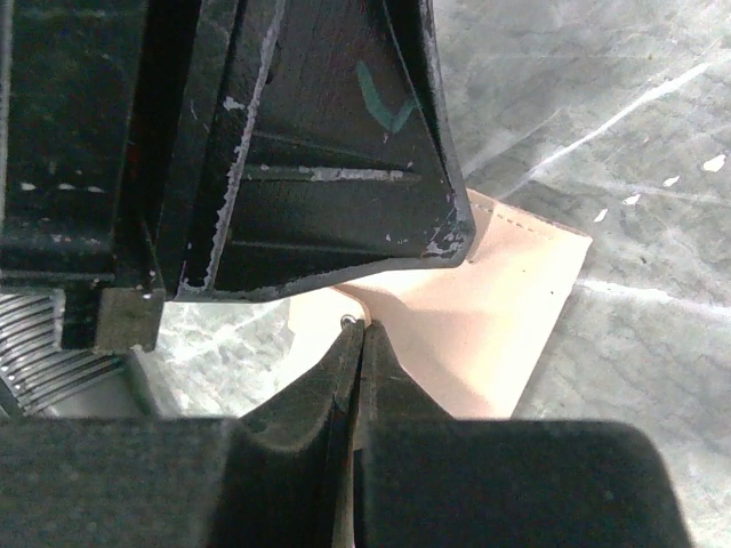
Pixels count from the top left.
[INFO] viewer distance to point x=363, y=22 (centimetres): 8
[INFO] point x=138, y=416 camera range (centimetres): 25
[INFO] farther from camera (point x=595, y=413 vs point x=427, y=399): point x=595, y=413
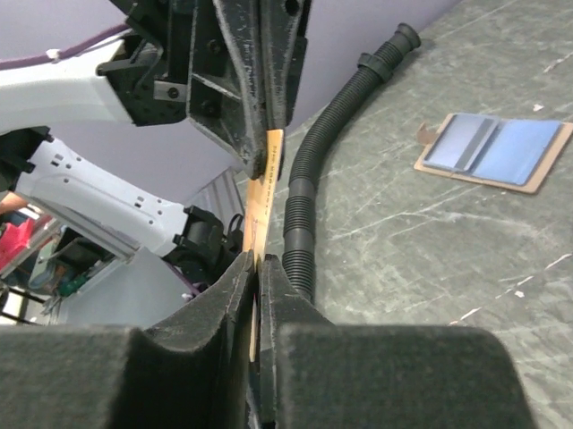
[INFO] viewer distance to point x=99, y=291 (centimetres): 86
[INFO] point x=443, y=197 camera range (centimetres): 51
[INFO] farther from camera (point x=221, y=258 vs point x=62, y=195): point x=221, y=258
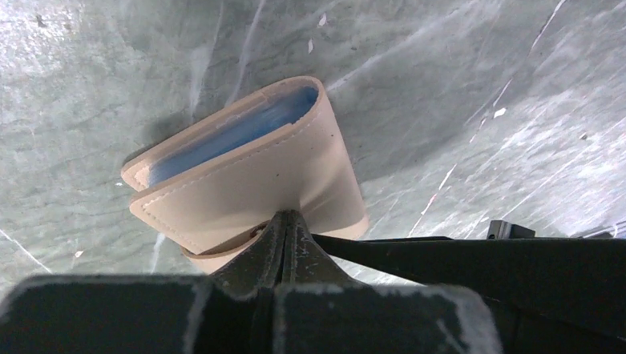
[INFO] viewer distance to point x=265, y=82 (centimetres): 12
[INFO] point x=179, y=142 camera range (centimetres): 12
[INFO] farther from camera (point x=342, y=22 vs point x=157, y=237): point x=157, y=237
